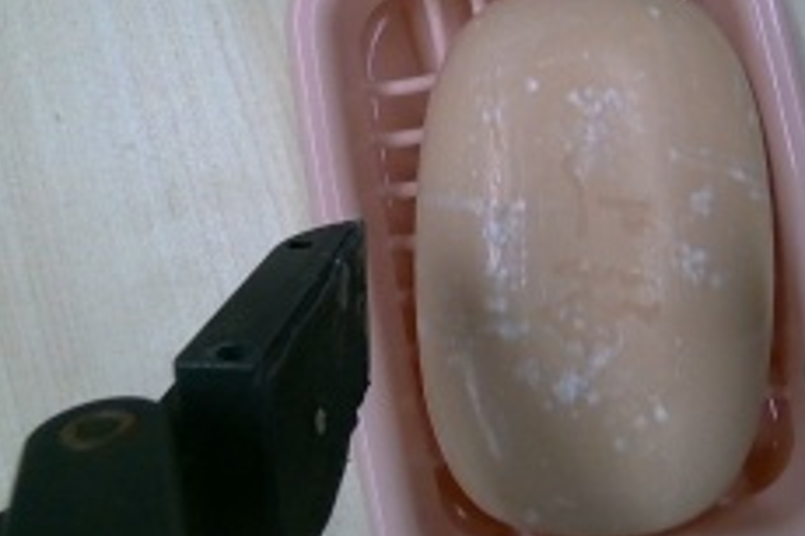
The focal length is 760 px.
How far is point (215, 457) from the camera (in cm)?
6.1
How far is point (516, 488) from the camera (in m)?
0.117
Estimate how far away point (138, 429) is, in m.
0.062
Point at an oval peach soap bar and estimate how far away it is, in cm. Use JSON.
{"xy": [593, 218], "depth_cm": 11.4}
